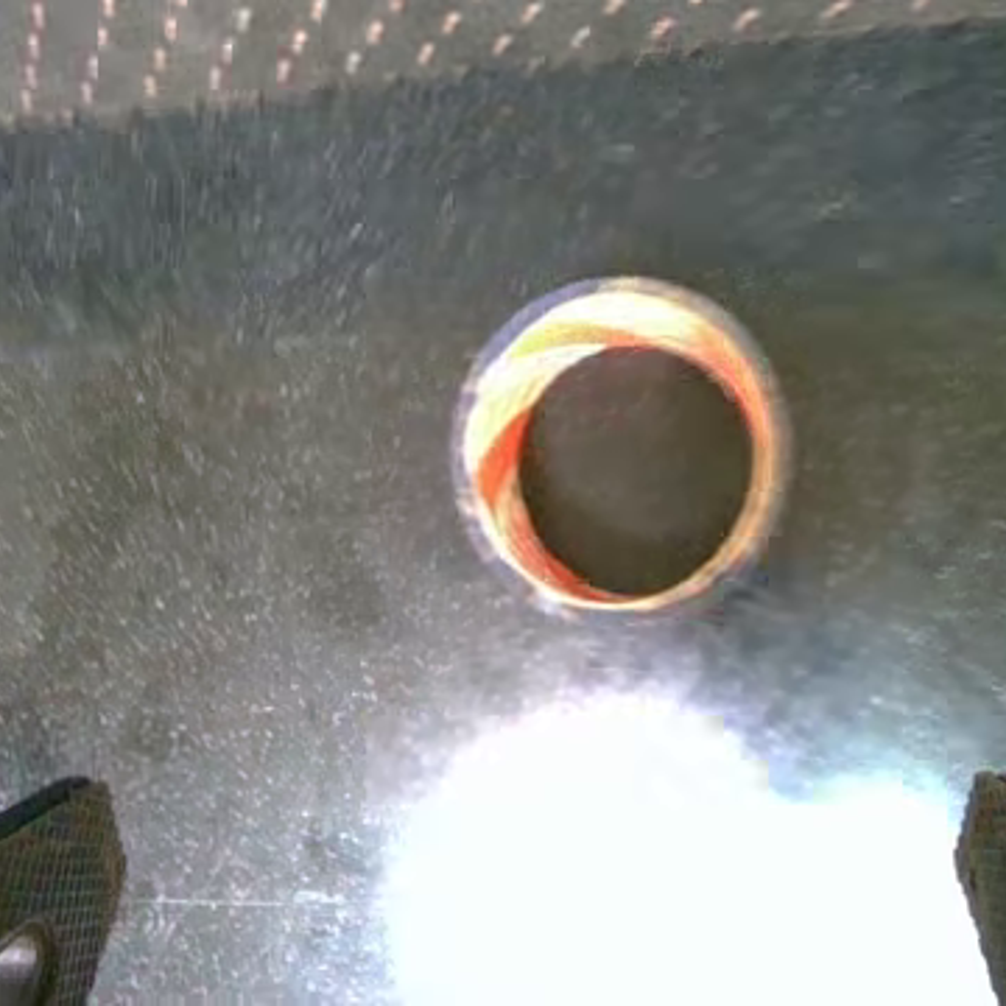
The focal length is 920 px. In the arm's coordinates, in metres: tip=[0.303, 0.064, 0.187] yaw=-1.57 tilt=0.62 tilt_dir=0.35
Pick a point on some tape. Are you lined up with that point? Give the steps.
Tape: at (487, 479)
Going straight down, the gripper lands at: (687, 666)
Error right in the image ≈ -0.054 m
Error up in the image ≈ 0.052 m
Image right, in the arm's axes = (cos(yaw), sin(yaw)) = (cos(-1.57), sin(-1.57)) = (0.001, -1.000)
Image up, in the arm's axes = (-sin(yaw), cos(yaw)) = (1.000, 0.001)
Move = error right × image right + error up × image up = -0.054 × (0.001, -1.000) + 0.052 × (1.000, 0.001) = (0.052, 0.054) m
Target = tip + move = (0.303, 0.064) + (0.052, 0.054) = (0.355, 0.118) m
Distance to move = √(0.052² + 0.054²) = 0.075 m
Lined up (within 0.02 m)? 0.075 ≥ 0.02, so no
